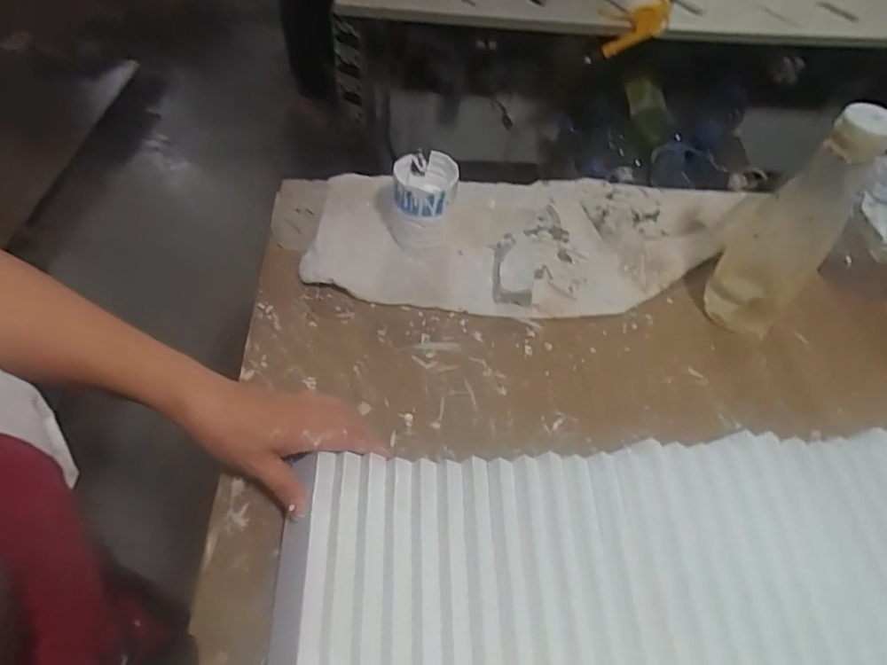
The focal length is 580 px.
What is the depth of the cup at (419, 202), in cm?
61.3
